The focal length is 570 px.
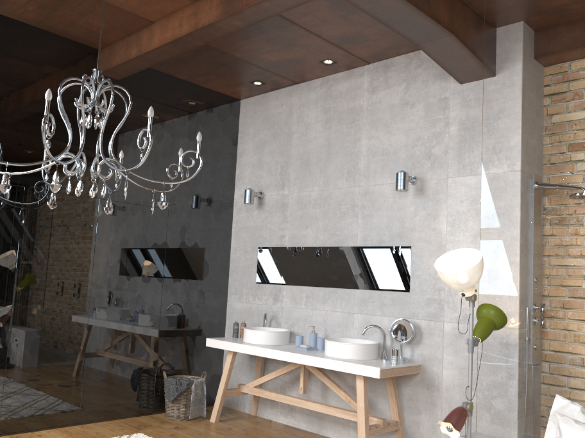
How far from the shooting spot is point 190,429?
4.98 meters

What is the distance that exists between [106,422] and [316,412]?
189 centimetres

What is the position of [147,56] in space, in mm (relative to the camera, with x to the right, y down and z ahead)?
(-1208, -1351, 4735)

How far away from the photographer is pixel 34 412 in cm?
466

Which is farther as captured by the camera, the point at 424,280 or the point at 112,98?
the point at 424,280

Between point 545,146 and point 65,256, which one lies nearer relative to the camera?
point 545,146

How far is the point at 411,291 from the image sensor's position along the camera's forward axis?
461cm

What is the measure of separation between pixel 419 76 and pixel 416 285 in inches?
69.3

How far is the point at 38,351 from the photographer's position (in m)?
4.70

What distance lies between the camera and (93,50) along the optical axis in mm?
5171

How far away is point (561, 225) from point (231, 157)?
3.83m

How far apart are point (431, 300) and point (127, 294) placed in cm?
277

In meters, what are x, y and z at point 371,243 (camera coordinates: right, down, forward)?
(0.69, 0.21, 4.94)

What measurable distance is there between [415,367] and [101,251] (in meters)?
2.92

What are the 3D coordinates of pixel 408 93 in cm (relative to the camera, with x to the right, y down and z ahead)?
(99, -107, 487)

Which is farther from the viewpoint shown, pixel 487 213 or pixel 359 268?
pixel 359 268

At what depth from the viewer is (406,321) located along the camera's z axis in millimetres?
4495

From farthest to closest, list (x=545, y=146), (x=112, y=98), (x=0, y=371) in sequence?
(x=0, y=371) → (x=112, y=98) → (x=545, y=146)

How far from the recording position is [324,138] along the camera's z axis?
547cm

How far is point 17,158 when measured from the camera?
4644 millimetres

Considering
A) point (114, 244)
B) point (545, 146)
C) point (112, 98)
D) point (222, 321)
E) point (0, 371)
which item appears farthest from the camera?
point (222, 321)

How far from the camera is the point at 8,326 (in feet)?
14.9

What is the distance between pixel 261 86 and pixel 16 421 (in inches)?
151
